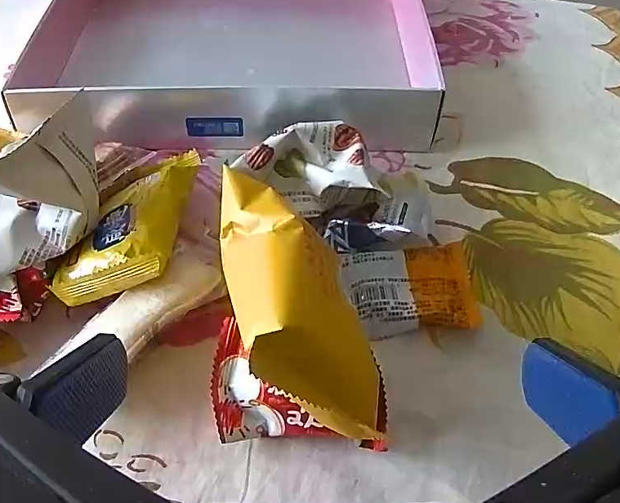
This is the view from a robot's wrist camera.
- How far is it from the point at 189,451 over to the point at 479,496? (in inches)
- Close to 4.8 in.
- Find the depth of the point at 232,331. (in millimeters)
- 242 mm.
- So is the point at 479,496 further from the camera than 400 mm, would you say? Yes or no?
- No.
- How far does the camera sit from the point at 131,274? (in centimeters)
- Approximately 25.5 cm.
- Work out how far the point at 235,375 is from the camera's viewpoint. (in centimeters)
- Looks like 24.2 cm.
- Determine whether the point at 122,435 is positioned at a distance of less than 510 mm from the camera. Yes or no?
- Yes.
